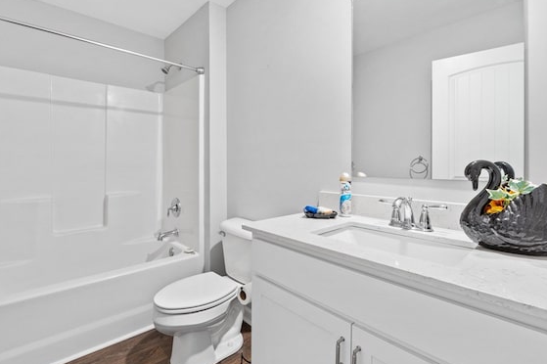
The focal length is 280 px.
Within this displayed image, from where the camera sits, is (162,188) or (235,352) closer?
(235,352)

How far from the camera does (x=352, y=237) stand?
3.97ft

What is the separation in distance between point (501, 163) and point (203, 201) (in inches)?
68.4

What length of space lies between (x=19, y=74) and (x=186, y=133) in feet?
3.91

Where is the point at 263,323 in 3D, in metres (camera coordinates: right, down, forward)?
(-0.04, 0.53, 1.08)

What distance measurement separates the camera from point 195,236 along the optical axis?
2.15 metres

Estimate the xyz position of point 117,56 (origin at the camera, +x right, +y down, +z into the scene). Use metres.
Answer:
(-1.37, -1.11, 2.39)

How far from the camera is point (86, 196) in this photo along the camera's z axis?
217 cm

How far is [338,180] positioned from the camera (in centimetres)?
146

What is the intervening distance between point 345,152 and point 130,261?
199cm

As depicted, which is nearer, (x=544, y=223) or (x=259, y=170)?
(x=544, y=223)

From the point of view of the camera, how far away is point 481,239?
2.80 feet

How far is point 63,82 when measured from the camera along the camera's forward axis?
2033 millimetres

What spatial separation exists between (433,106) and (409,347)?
2.93 feet

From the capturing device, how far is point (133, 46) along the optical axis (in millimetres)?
2493

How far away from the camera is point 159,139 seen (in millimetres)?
2570

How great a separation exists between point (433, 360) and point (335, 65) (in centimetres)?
126

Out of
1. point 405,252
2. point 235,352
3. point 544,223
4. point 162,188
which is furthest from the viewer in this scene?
point 162,188

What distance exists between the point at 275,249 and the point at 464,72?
3.11 ft

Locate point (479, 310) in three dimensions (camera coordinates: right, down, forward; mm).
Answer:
(402, 251, 587)

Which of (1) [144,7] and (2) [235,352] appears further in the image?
(1) [144,7]

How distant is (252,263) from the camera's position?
113 centimetres

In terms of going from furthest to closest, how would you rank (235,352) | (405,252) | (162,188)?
(162,188) > (235,352) > (405,252)
